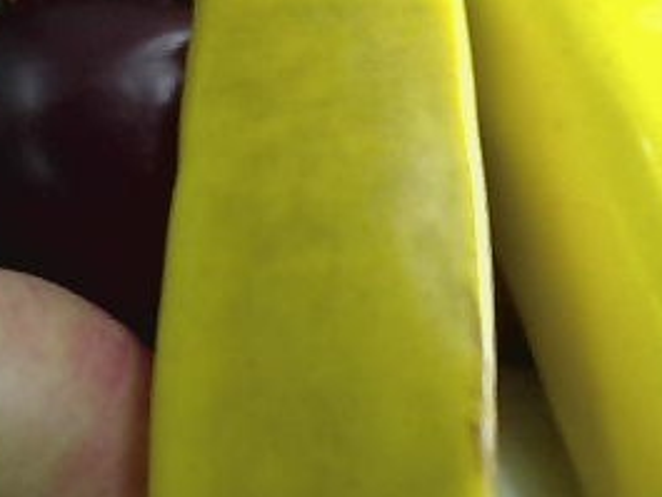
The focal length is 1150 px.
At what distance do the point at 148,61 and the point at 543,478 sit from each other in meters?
0.084

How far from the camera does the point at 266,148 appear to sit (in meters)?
0.131

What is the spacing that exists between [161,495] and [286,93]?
4.8 centimetres

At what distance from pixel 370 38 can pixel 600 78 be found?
0.124 ft

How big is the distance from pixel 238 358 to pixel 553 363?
0.050 meters

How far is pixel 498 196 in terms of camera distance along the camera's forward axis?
0.162 metres

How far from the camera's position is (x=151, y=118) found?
0.175m

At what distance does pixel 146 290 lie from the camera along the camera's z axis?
0.178 m

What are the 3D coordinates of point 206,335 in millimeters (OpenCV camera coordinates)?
(-14, 10, 127)

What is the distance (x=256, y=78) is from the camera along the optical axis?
135 mm

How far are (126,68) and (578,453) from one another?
87mm

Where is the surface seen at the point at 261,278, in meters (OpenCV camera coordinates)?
(-0.008, 0.003, 0.126)

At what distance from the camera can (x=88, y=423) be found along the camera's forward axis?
14.7 centimetres

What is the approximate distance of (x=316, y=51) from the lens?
0.438ft

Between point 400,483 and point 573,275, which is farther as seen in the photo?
point 573,275

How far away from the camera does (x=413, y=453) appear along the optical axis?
0.389ft

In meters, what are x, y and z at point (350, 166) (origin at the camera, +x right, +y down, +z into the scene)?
(0.002, -0.009, 0.127)

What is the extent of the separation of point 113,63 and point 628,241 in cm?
8.1

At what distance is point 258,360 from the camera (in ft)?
0.405
